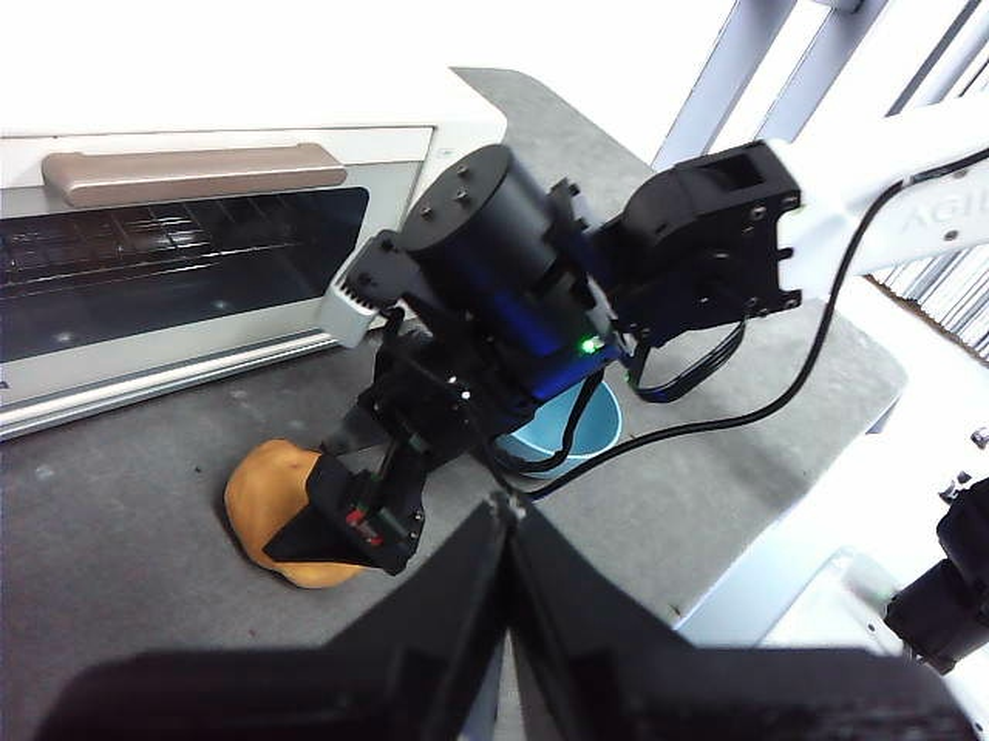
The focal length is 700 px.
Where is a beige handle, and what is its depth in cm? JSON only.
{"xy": [90, 181], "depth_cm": 28.6}
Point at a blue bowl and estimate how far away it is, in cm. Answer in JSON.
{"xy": [550, 423], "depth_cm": 56.1}
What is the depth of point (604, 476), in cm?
55.9
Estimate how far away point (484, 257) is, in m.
0.288
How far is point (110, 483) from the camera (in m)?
0.403
